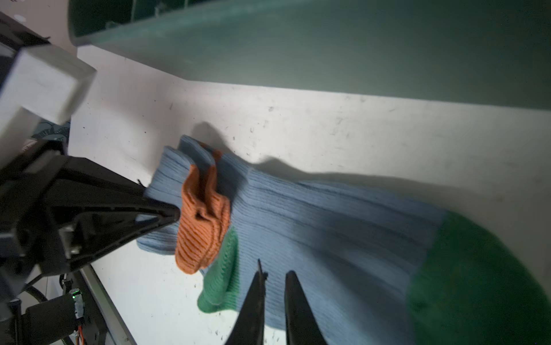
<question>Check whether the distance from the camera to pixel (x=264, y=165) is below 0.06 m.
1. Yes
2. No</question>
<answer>2.</answer>
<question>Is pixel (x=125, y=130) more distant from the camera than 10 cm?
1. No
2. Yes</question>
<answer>2.</answer>
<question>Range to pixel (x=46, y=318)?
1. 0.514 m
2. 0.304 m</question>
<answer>2.</answer>
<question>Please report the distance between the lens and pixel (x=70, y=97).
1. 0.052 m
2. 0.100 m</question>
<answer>2.</answer>
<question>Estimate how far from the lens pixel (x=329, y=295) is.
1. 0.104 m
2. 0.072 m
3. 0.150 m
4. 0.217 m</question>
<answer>1.</answer>
